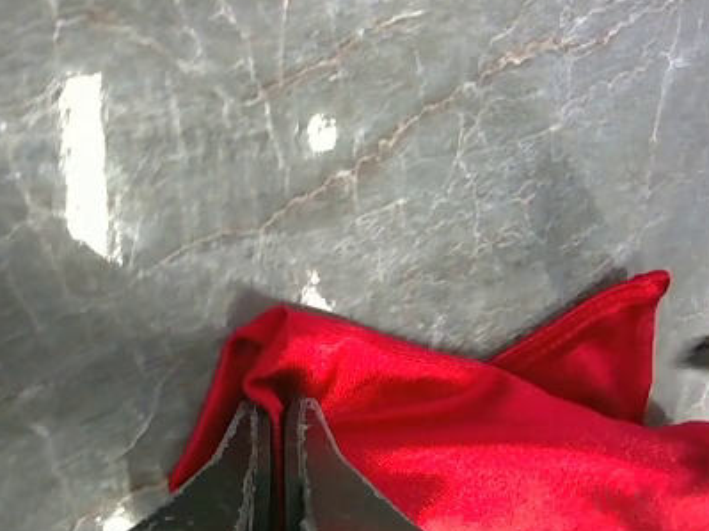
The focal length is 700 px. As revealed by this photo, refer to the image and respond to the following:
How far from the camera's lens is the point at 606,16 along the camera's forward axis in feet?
0.599

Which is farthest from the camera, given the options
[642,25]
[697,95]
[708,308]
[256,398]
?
[708,308]

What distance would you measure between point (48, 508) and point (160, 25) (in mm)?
91

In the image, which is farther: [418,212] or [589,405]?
[589,405]

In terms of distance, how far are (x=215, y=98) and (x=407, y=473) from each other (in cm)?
9.8

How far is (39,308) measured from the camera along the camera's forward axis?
0.377ft

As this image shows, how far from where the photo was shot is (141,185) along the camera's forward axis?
120mm

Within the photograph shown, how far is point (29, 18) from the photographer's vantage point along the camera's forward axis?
0.102 m

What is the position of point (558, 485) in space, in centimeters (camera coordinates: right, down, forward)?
(5.8, 6.2, 19.8)

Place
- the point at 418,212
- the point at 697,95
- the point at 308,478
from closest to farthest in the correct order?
the point at 308,478 → the point at 418,212 → the point at 697,95

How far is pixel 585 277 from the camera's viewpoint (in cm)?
21.4

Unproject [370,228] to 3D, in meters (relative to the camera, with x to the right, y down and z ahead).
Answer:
(0.003, -0.008, 0.156)

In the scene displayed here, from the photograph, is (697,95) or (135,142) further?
(697,95)

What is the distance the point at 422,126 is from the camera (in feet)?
0.512

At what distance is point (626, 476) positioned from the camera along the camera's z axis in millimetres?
209

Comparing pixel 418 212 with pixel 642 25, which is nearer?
pixel 418 212

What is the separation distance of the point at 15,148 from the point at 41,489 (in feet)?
0.210

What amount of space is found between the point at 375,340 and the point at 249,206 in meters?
0.047

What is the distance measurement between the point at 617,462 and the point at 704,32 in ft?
0.409

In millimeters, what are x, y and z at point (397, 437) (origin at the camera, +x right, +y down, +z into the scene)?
(10, 42, 168)

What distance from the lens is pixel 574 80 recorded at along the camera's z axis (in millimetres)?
183

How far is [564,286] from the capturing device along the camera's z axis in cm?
20.9

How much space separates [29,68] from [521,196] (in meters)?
0.122
